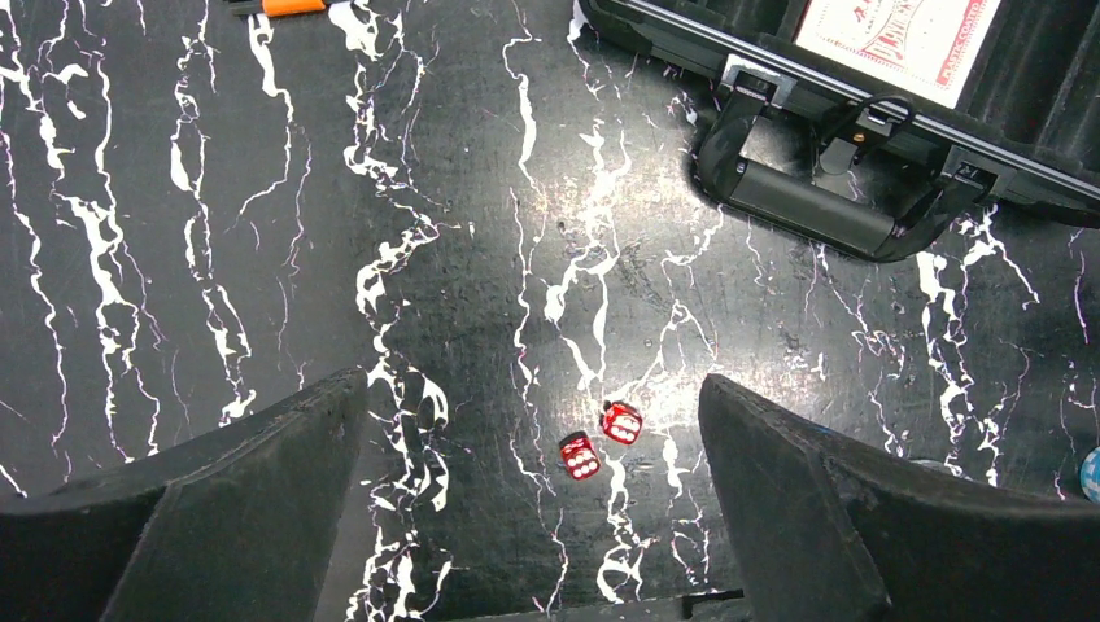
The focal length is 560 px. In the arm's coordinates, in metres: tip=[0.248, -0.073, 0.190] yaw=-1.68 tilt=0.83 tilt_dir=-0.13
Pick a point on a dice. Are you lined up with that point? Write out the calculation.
Dice: at (579, 454)
Spot straight below the gripper: (528, 333)
Offset right in the image ≈ 0.028 m
Offset up in the image ≈ -0.066 m
Image right, in the arm's axes = (cos(yaw), sin(yaw)) = (cos(-1.68), sin(-1.68)) = (-0.109, -0.994)
Image up, in the arm's axes = (-sin(yaw), cos(yaw)) = (0.994, -0.109)
Move = offset right * image right + offset up * image up = 0.028 * (-0.109, -0.994) + (-0.066) * (0.994, -0.109) = (-0.069, -0.021) m
Target = tip + move = (0.248, -0.073) + (-0.069, -0.021) = (0.179, -0.094) m
Length of the move = sqrt((-0.069)^2 + (-0.021)^2) = 0.072 m
Lined up (within 0.02 m)? 0.072 >= 0.02, so no
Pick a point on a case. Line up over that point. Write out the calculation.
Case: at (1002, 149)
Spot straight below the gripper: (528, 333)
Offset right in the image ≈ 0.232 m
Offset up in the image ≈ 0.095 m
Image right, in the arm's axes = (cos(yaw), sin(yaw)) = (cos(-1.68), sin(-1.68)) = (-0.109, -0.994)
Image up, in the arm's axes = (-sin(yaw), cos(yaw)) = (0.994, -0.109)
Move = offset right * image right + offset up * image up = 0.232 * (-0.109, -0.994) + 0.095 * (0.994, -0.109) = (0.069, -0.241) m
Target = tip + move = (0.248, -0.073) + (0.069, -0.241) = (0.317, -0.314) m
Length of the move = sqrt(0.069^2 + (-0.241)^2) = 0.251 m
Lined up before moving (within 0.02 m)? 0.251 >= 0.02, so no
